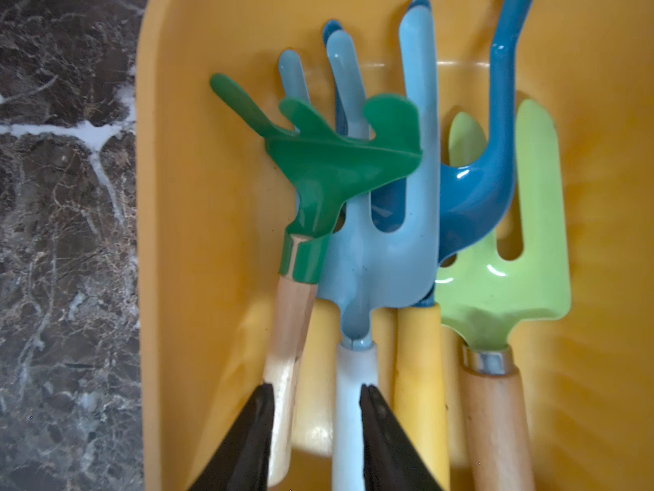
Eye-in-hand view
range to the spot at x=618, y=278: 9.9 cm
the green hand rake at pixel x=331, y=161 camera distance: 10.7 cm
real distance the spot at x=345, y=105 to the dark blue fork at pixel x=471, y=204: 6.4 cm
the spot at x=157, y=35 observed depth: 6.9 cm
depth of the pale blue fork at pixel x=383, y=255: 11.4 cm
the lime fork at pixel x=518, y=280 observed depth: 12.2 cm
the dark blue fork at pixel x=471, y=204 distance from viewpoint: 11.4 cm
